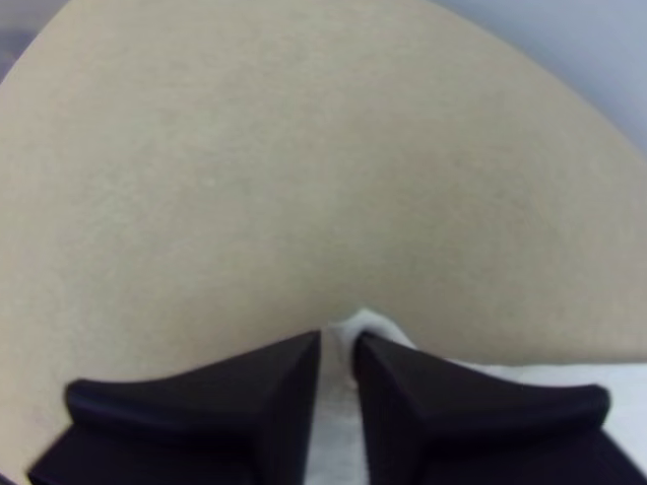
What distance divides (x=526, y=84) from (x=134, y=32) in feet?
0.86

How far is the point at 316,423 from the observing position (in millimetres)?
126

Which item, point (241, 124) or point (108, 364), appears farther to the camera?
point (241, 124)

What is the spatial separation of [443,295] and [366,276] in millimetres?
38

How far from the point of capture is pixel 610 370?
0.16 meters

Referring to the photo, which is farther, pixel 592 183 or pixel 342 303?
pixel 592 183

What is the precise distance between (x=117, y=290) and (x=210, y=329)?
43 mm

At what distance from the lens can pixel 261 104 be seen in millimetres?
157

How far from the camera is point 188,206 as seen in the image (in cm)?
13.9

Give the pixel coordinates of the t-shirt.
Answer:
(624,399)

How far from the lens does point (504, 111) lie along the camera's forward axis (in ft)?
0.63

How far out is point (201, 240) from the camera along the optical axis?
13.6 cm

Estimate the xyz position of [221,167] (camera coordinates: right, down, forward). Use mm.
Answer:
(-44, -32, 145)

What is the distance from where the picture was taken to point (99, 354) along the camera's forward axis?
0.382 ft

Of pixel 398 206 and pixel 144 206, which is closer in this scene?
pixel 144 206

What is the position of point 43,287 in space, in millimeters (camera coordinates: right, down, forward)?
(-123, 19, 117)

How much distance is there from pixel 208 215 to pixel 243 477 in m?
0.12

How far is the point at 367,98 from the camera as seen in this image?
169mm
